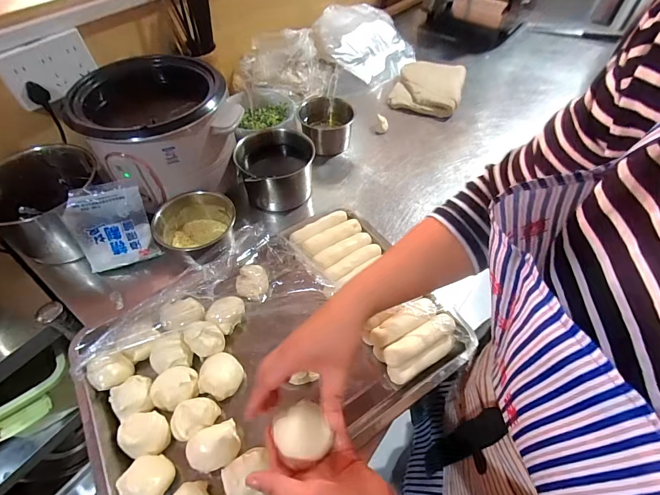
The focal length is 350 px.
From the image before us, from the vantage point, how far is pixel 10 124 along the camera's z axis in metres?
0.607

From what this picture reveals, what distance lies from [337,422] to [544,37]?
1580 mm

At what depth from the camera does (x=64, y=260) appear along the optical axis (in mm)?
629

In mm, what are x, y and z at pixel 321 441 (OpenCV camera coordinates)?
(-8, 191, 341)

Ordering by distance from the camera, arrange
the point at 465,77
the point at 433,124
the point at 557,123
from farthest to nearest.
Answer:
1. the point at 465,77
2. the point at 433,124
3. the point at 557,123

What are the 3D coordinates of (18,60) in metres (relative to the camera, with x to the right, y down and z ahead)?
(-0.518, -0.311, 0.574)

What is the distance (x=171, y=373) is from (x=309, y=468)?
0.242m

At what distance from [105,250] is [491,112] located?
98.2cm

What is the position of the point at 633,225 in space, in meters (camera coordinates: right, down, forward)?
(0.178, -0.013, 0.202)

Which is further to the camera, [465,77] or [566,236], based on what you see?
[465,77]

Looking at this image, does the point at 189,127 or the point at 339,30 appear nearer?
the point at 189,127

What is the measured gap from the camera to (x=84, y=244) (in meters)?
0.576

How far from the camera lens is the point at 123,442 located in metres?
0.424

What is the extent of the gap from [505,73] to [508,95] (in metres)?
0.166

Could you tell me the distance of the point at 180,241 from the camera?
0.636 m

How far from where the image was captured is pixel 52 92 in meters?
0.625

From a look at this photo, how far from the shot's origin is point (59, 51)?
608mm

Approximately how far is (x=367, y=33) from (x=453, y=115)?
1.325 ft

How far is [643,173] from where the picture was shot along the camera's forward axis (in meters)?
0.198

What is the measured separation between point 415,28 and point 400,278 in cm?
148.9

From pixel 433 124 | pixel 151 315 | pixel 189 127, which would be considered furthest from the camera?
pixel 433 124

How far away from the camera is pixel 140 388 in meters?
0.466

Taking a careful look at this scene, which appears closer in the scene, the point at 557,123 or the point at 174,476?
the point at 557,123
